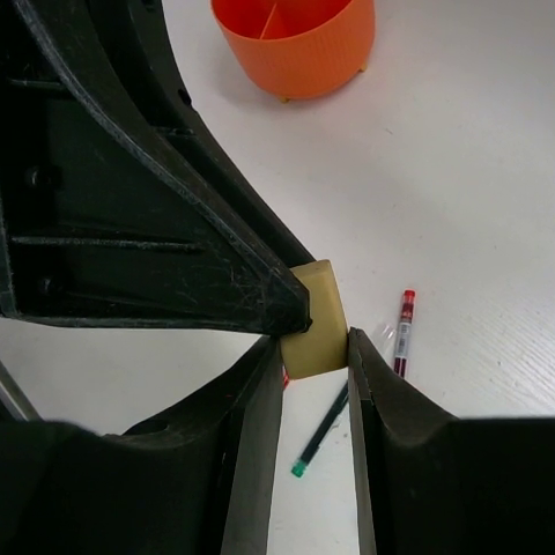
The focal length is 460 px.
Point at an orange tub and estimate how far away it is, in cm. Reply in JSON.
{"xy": [298, 49], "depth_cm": 39.7}
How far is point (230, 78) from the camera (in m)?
0.510
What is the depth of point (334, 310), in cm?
13.6
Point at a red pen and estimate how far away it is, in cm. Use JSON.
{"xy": [408, 297], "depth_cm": 38.5}
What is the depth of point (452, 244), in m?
0.399
